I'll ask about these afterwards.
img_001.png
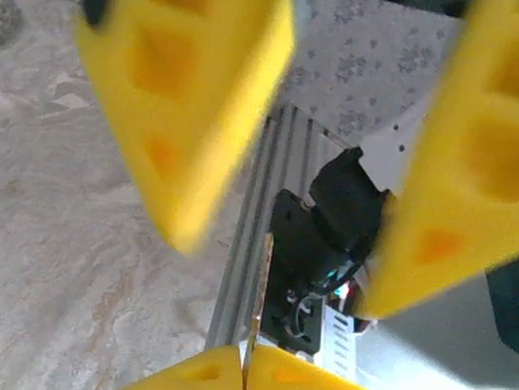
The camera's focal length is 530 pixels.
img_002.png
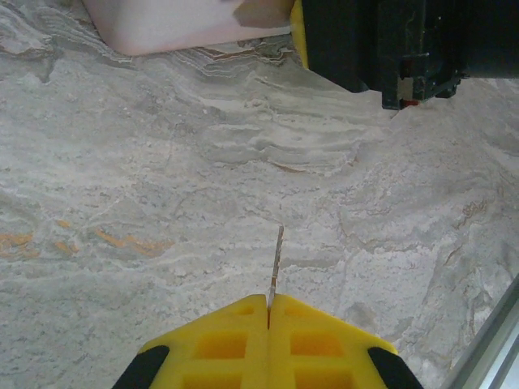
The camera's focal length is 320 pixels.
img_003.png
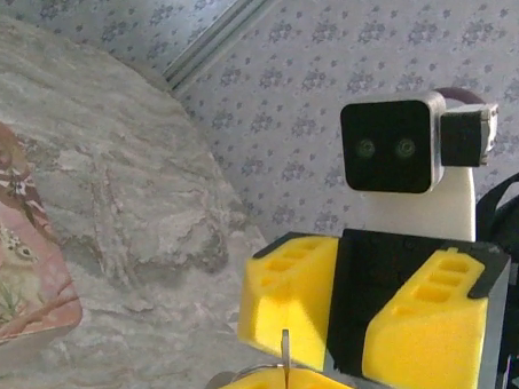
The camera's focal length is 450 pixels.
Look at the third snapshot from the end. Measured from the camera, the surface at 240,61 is 8.0 centimeters away.
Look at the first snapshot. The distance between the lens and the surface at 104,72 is 8.0 centimeters.
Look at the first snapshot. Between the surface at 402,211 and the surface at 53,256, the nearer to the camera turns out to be the surface at 402,211.
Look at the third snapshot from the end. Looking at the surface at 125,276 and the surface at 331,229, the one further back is the surface at 331,229.
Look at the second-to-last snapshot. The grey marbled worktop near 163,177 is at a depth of 15.3 centimeters.
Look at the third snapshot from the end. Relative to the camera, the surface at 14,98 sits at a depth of 46.0 centimeters.
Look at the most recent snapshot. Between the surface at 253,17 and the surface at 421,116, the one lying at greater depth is the surface at 253,17.
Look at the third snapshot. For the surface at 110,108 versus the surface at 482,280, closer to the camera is the surface at 482,280.
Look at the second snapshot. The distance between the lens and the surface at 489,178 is 33.8 centimeters.
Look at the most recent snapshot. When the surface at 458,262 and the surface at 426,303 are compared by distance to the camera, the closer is the surface at 426,303.
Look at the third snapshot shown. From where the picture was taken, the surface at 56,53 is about 65.3 centimeters away.
